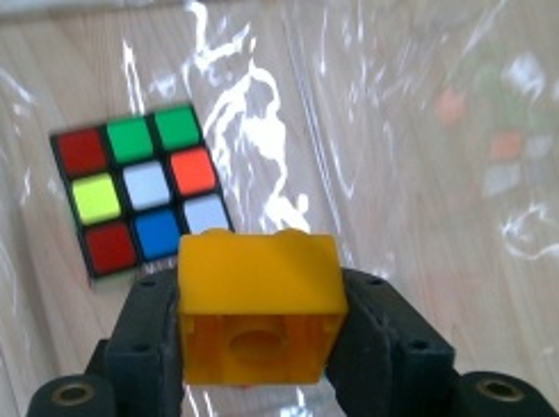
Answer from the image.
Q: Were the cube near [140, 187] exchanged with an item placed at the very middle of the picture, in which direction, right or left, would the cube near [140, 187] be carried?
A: right
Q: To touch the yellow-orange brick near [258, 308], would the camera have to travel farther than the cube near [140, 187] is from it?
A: no
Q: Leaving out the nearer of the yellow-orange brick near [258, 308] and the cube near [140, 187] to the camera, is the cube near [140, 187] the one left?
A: yes
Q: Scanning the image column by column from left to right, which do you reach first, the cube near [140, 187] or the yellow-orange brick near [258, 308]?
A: the cube
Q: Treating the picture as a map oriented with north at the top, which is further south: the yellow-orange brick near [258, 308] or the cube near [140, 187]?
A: the yellow-orange brick
